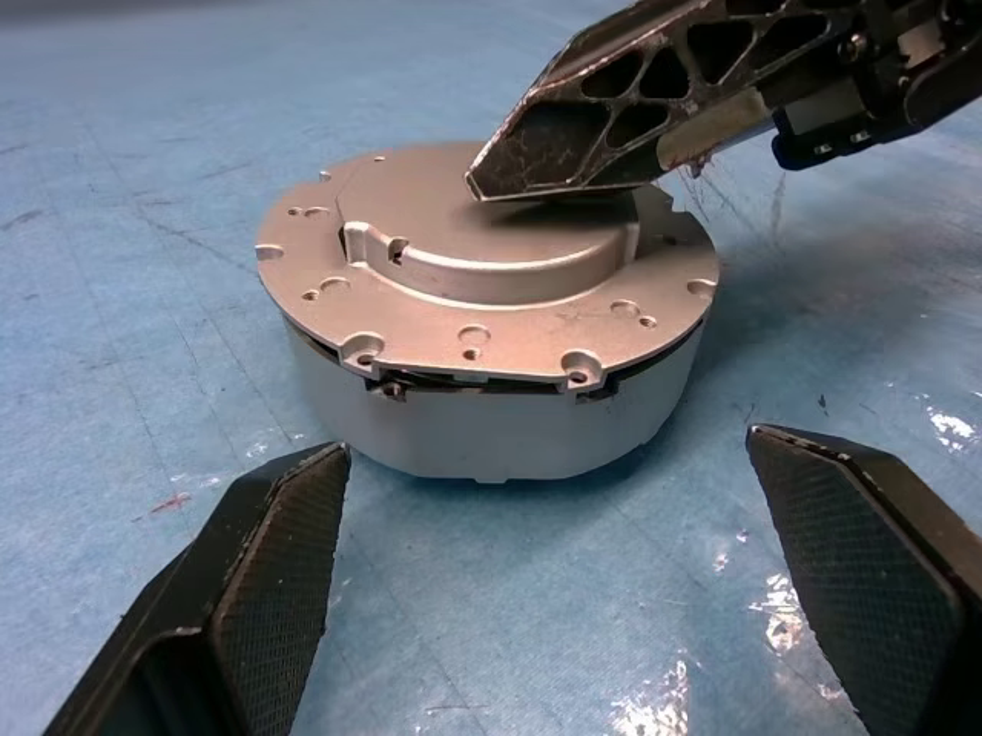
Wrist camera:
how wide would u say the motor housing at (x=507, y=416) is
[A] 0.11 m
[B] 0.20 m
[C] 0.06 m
[C]
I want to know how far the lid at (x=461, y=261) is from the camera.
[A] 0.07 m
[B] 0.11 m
[B]
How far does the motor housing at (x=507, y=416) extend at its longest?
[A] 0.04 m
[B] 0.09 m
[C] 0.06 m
[B]
